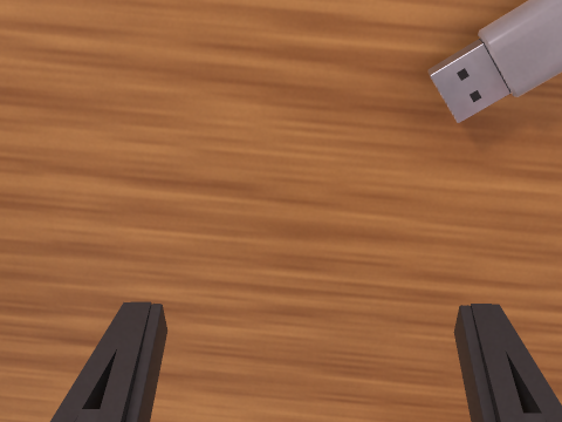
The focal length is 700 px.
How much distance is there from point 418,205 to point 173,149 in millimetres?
57

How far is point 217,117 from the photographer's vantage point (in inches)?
6.06

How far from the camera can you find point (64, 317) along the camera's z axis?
7.10 inches

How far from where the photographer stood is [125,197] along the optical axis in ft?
0.54

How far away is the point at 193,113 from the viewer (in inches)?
6.05

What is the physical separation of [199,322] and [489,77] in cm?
9.2

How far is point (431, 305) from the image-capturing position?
0.561ft

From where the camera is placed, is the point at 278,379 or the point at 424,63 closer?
the point at 424,63

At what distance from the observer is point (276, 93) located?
150 millimetres

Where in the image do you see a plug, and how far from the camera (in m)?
(526, 50), 0.133 m

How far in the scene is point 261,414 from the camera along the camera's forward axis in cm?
19.0

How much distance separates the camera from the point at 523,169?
15.4 centimetres

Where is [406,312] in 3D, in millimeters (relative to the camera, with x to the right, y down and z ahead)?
(31, 25, 172)

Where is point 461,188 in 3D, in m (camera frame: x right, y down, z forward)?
(0.041, -0.005, 0.157)

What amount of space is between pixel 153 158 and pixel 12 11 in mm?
42

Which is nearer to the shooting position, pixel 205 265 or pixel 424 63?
pixel 424 63

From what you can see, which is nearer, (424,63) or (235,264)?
(424,63)

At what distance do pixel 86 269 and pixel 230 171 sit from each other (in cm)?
4.5
